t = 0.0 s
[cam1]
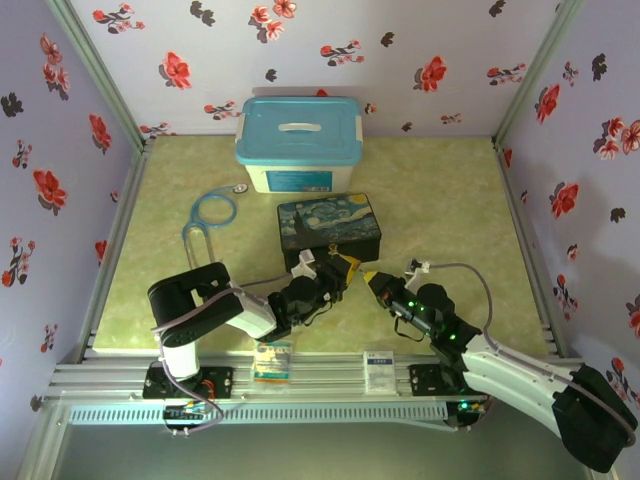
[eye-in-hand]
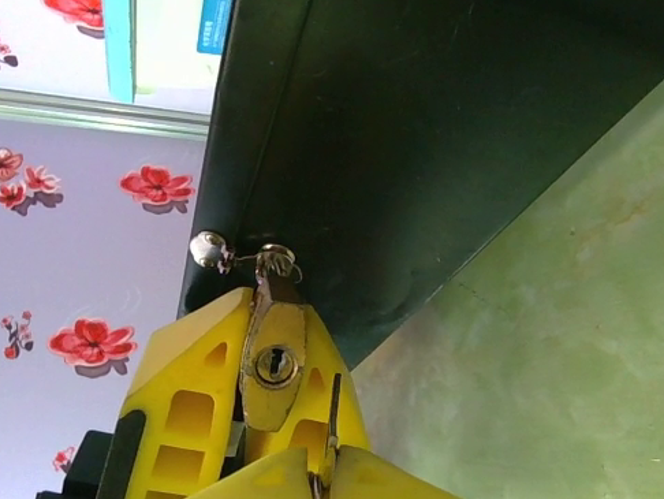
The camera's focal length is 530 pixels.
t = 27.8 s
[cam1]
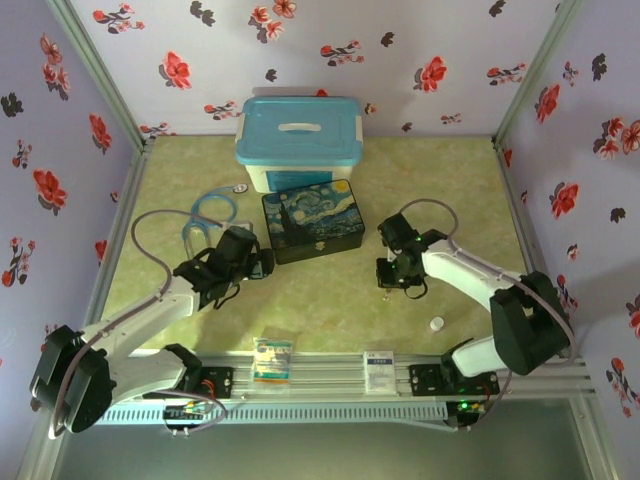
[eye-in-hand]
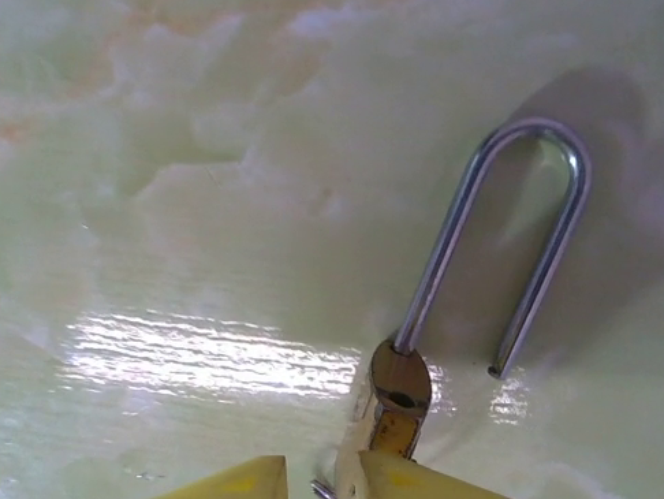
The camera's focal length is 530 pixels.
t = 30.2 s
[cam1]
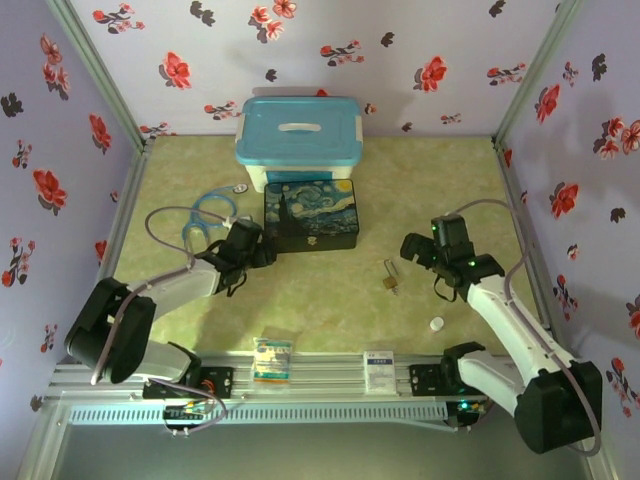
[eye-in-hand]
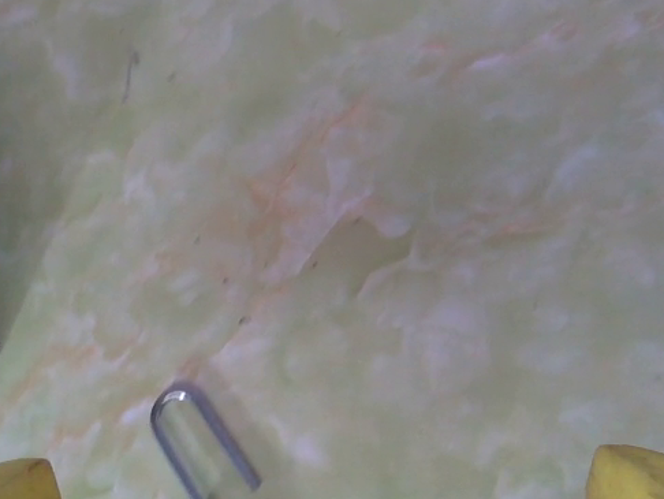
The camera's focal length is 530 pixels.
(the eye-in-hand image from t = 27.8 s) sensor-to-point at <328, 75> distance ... 10.8 cm
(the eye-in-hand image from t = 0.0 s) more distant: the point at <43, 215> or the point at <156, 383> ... the point at <43, 215>
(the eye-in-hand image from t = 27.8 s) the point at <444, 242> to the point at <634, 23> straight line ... 5.2 cm
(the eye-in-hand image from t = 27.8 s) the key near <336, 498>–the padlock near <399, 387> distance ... 4.5 cm
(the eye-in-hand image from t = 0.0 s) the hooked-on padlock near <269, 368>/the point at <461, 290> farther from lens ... the point at <461, 290>
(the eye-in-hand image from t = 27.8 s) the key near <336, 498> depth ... 13.1 cm
